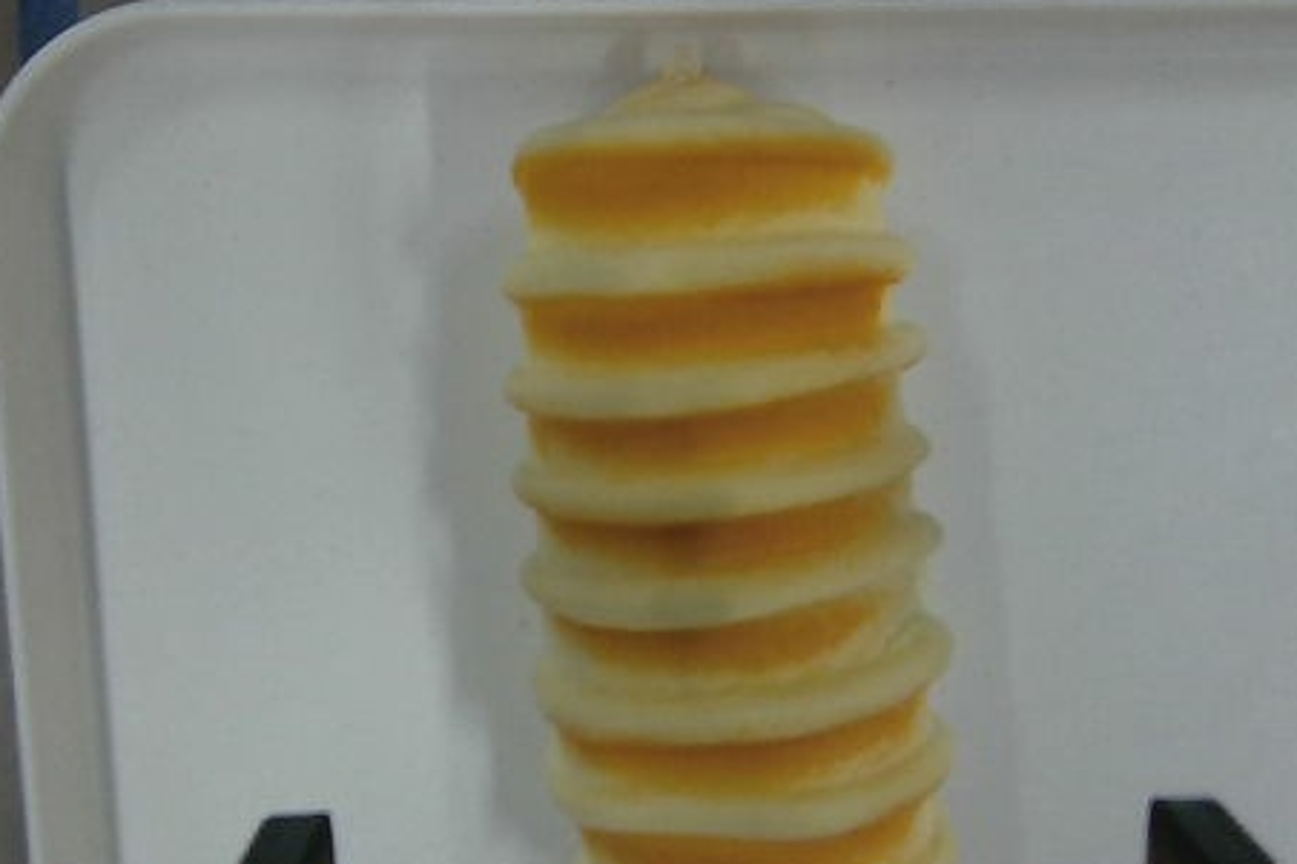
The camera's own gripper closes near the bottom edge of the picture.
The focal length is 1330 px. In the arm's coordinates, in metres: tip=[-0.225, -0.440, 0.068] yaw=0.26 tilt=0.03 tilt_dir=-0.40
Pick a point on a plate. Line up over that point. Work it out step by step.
Plate: at (1223, 291)
Spot straight below the gripper: (711, 729)
Gap right in the picture ~ 0.093 m
Gap up in the picture ~ 0.060 m
Picture right, in the arm's axes = (cos(yaw), sin(yaw)) = (cos(0.26), sin(0.26)) = (0.966, 0.257)
Picture up, in the arm's axes = (-sin(yaw), cos(yaw)) = (-0.257, 0.966)
Move = gap right * picture right + gap up * picture up = 0.093 * (0.966, 0.257) + 0.060 * (-0.257, 0.966) = (0.074, 0.082) m
Target = tip + move = (-0.225, -0.440) + (0.074, 0.082) = (-0.151, -0.358) m
Distance to move = sqrt(0.074**2 + 0.082**2) = 0.110 m
Lined up before moving (within 0.02 m)? 0.110 >= 0.02, so no
